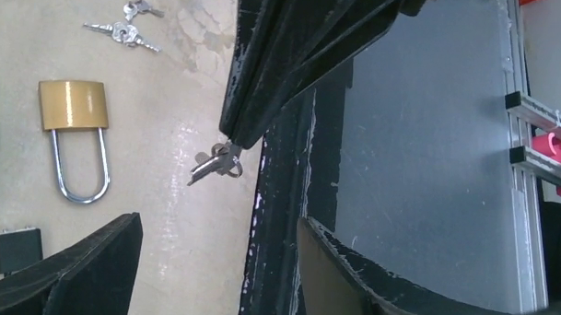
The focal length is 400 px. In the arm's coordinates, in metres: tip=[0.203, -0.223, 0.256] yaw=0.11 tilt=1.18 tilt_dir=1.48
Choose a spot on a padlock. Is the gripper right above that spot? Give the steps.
Padlock: at (74, 110)
Going straight down, the gripper lands at: (109, 256)
Gap right in the picture: about -0.045 m
Gap up in the picture: about 0.126 m
Picture right, in the arm's axes = (cos(yaw), sin(yaw)) = (cos(0.11), sin(0.11)) = (0.994, 0.110)
Picture up, in the arm's axes = (-sin(yaw), cos(yaw)) = (-0.110, 0.994)
Move = gap right * picture right + gap up * picture up = -0.045 * (0.994, 0.110) + 0.126 * (-0.110, 0.994) = (-0.059, 0.120) m
Goal = tip + move = (0.203, -0.223) + (-0.059, 0.120) = (0.144, -0.103) m
Distance to move = sqrt((-0.059)^2 + 0.120^2) = 0.134 m
Lined up (within 0.02 m)? 0.134 >= 0.02, so no
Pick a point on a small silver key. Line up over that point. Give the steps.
Small silver key: at (136, 7)
Going straight down, the gripper lands at: (109, 256)
Gap right in the picture: about 0.004 m
Gap up in the picture: about 0.262 m
Picture right, in the arm's axes = (cos(yaw), sin(yaw)) = (cos(0.11), sin(0.11)) = (0.994, 0.110)
Picture up, in the arm's axes = (-sin(yaw), cos(yaw)) = (-0.110, 0.994)
Move = gap right * picture right + gap up * picture up = 0.004 * (0.994, 0.110) + 0.262 * (-0.110, 0.994) = (-0.025, 0.261) m
Goal = tip + move = (0.203, -0.223) + (-0.025, 0.261) = (0.178, 0.038) m
Distance to move = sqrt((-0.025)^2 + 0.261^2) = 0.262 m
Lined up already (within 0.02 m)? 0.262 >= 0.02, so no
